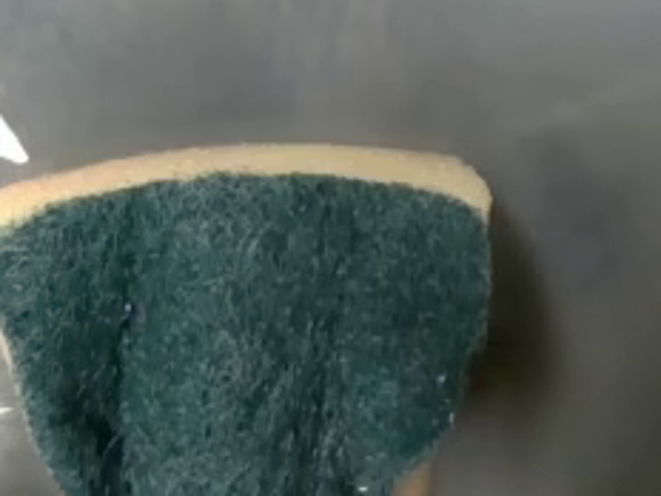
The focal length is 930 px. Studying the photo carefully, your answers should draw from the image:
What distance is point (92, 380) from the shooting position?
0.294ft

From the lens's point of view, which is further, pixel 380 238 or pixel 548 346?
pixel 548 346

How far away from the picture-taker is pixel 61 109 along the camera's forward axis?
11.4 cm

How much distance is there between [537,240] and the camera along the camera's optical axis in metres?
0.117

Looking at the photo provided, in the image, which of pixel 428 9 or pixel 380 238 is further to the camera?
pixel 428 9

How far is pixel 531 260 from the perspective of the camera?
0.117 m

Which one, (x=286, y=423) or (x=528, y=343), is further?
(x=528, y=343)

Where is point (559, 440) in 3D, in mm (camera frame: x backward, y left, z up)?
(-119, -30, -25)

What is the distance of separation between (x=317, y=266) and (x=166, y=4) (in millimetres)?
45

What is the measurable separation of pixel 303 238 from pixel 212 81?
3.5 cm

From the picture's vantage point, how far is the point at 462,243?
0.089m

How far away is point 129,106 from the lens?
0.115 m

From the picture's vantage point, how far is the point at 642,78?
11.6 centimetres

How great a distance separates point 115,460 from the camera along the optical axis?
0.090 m

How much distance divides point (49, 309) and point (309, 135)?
0.041 m

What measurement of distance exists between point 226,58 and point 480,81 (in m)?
0.032

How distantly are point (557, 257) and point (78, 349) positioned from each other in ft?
0.199

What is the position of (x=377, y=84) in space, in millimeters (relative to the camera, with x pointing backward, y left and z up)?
(-115, -6, 20)

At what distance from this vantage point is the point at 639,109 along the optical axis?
0.381ft

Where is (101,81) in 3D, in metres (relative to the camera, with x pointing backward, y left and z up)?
(-0.114, 0.028, 0.020)
